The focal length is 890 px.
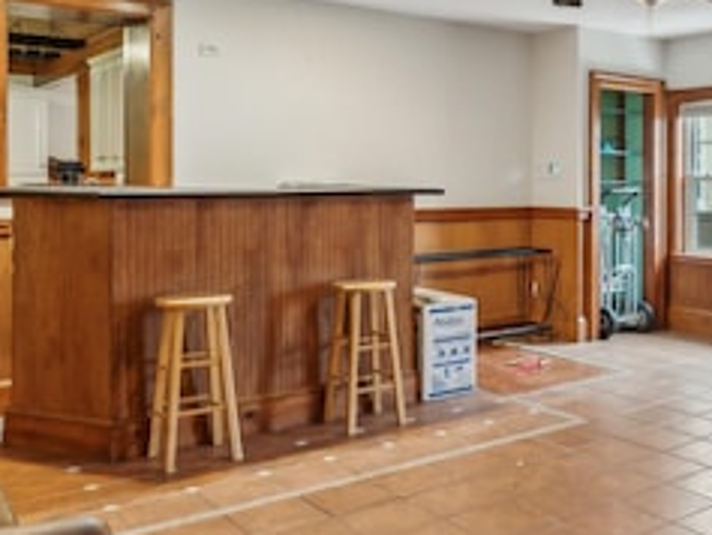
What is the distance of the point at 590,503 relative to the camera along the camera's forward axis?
11.3 ft

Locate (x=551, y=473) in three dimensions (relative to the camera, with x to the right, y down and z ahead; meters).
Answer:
(0.84, 0.87, 3.80)

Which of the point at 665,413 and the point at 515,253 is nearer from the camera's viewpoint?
the point at 665,413

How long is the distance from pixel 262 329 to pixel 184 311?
597 mm

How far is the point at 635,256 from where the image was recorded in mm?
7174

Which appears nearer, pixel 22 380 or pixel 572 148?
pixel 22 380

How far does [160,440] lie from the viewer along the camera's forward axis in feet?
14.3

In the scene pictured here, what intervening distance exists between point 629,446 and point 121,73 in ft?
15.0

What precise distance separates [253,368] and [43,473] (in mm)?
958

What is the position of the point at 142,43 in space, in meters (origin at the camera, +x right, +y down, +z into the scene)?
(-1.23, -1.38, 5.87)

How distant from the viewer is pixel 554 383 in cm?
542

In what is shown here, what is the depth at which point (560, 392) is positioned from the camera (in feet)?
17.0

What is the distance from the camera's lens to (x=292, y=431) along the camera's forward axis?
4693mm

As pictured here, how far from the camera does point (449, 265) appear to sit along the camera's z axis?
6839mm

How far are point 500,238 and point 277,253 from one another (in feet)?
9.29

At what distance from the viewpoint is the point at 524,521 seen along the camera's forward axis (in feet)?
10.9

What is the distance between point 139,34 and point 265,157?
1.04m

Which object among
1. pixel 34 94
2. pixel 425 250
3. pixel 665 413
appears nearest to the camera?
pixel 665 413

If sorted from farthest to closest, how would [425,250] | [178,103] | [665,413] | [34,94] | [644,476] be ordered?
1. [34,94]
2. [425,250]
3. [178,103]
4. [665,413]
5. [644,476]

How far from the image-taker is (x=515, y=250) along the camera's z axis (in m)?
6.90

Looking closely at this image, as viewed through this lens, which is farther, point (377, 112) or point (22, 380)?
point (377, 112)

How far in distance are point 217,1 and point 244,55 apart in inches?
14.2

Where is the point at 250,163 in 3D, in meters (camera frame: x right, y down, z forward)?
(-0.62, -0.68, 6.05)
